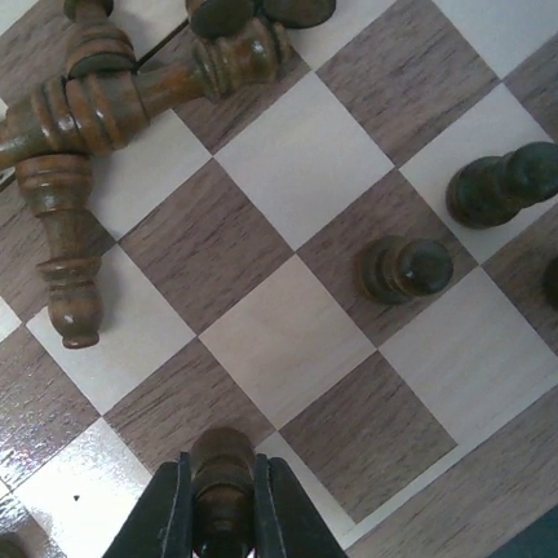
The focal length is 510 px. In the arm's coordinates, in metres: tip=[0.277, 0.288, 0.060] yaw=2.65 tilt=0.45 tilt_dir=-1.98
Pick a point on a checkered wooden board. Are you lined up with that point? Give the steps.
Checkered wooden board: at (437, 420)
Where the gripper would land: (221, 487)
Gap right in the picture ~ 0.050 m
Gap up in the picture ~ 0.008 m
Picture right, in the arm's axes = (cos(yaw), sin(yaw)) = (cos(2.65), sin(2.65)) = (-0.882, 0.472)
Picture up, in the arm's axes = (-sin(yaw), cos(yaw)) = (-0.472, -0.882)
Move = gap right * picture right + gap up * picture up = 0.050 * (-0.882, 0.472) + 0.008 * (-0.472, -0.882) = (-0.048, 0.017) m
New position = tip + move = (0.277, 0.288) + (-0.048, 0.017) = (0.229, 0.305) m
Length of the move = sqrt((-0.048)**2 + 0.017**2) = 0.051 m
Lined up (within 0.02 m)? 0.051 >= 0.02, so no
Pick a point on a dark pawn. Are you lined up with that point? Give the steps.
Dark pawn: at (488, 193)
Where the gripper would land: (221, 487)
Gap right in the picture ~ 0.053 m
Gap up in the picture ~ 0.057 m
Picture right, in the arm's axes = (cos(yaw), sin(yaw)) = (cos(2.65), sin(2.65)) = (-0.882, 0.472)
Picture up, in the arm's axes = (-sin(yaw), cos(yaw)) = (-0.472, -0.882)
Move = gap right * picture right + gap up * picture up = 0.053 * (-0.882, 0.472) + 0.057 * (-0.472, -0.882) = (-0.074, -0.025) m
New position = tip + move = (0.277, 0.288) + (-0.074, -0.025) = (0.203, 0.263) m
Length of the move = sqrt((-0.074)**2 + (-0.025)**2) = 0.078 m
Lined up (within 0.02 m)? 0.078 >= 0.02, so no
